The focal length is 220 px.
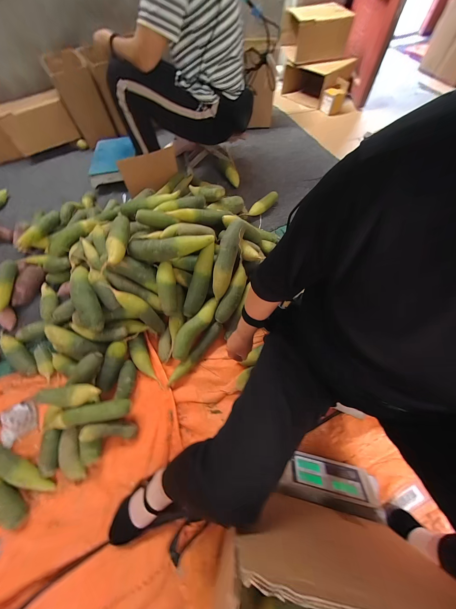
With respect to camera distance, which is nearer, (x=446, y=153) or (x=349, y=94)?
(x=446, y=153)

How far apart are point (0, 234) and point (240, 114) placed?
1269 millimetres

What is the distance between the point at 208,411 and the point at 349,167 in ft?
2.32

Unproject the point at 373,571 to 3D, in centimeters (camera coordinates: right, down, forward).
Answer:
(18.7, 34.2, 28.4)

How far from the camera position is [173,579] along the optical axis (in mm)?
529

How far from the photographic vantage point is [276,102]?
5.392ft

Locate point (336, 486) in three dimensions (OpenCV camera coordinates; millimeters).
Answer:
(273, 458, 557)

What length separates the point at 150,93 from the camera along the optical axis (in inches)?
33.59

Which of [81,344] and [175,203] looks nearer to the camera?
[81,344]

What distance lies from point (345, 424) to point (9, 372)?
1170 mm

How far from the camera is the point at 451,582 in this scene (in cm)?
31.8

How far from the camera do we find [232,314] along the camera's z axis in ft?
2.50

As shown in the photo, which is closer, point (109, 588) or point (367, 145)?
point (367, 145)

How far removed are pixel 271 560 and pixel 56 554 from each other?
665 mm

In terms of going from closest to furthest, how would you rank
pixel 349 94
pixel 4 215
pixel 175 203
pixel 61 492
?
pixel 61 492 < pixel 175 203 < pixel 4 215 < pixel 349 94

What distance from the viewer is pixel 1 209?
1251 mm

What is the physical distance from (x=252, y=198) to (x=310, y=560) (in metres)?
1.37

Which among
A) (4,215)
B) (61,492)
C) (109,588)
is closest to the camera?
(109,588)

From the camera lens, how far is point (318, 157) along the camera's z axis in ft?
4.25

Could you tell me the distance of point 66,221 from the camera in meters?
1.02

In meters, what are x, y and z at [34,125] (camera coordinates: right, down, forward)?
(-1.148, -1.061, 1.310)

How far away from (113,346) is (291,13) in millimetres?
1952

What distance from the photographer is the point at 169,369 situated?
773mm
